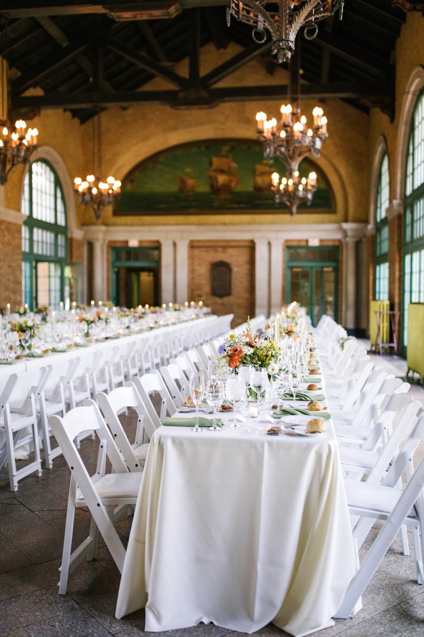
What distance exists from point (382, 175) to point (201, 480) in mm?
15105

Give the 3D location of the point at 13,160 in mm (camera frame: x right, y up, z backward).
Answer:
(-3266, 2592, -9102)

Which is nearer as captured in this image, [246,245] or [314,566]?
[314,566]

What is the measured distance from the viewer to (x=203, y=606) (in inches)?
102

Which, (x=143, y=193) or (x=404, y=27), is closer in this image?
(x=404, y=27)

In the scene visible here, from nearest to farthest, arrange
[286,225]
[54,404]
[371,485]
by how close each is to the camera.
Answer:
[371,485] → [54,404] → [286,225]

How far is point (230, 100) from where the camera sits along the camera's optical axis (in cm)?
1315

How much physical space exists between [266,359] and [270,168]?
15.6m

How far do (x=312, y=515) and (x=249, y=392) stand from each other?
47.7 inches

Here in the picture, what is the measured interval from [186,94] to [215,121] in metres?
5.68

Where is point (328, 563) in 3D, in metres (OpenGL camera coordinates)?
(0.51, -1.08, -2.44)

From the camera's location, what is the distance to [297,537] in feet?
8.30

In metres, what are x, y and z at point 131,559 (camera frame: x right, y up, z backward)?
(-0.38, -1.14, -2.62)

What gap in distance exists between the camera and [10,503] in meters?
3.96

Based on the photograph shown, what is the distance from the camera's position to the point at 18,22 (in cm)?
1177

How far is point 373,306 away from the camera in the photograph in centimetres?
1405

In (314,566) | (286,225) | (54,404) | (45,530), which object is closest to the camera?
(314,566)

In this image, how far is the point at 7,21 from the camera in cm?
1072

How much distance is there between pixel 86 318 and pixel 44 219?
8540 millimetres

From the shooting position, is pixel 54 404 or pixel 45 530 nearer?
pixel 45 530

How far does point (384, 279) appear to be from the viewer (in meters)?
15.5

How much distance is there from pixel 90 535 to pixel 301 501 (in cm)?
130

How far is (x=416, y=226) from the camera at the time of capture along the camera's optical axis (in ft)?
37.9
